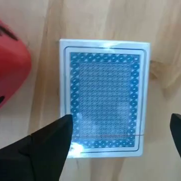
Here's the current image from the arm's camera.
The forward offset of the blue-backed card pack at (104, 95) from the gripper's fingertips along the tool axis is 1.8 cm.
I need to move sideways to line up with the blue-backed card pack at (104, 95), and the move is 1.3 cm left.
